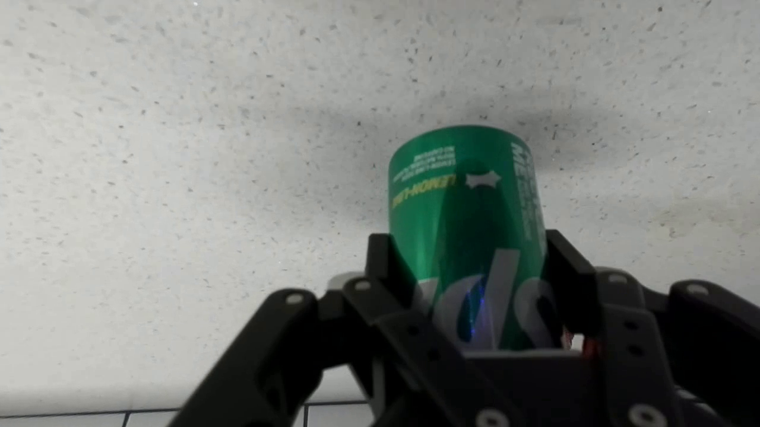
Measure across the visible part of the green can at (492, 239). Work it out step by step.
True size ≈ 4.9 cm
Edge pixels: (400, 255), (544, 230)
Size in the image = sqrt((544 - 400)^2 + (255 - 230)^2) = 146 px
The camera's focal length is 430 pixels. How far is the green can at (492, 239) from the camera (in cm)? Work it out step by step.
Distance = focal length * true size / size in the image = 430 * 4.9 / 146 = 14.4 cm
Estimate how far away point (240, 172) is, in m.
0.228
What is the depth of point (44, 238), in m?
0.259
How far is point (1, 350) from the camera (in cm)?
36.6
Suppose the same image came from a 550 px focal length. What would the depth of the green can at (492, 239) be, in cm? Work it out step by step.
Distance = focal length * true size / size in the image = 550 * 4.9 / 146 = 18.5 cm
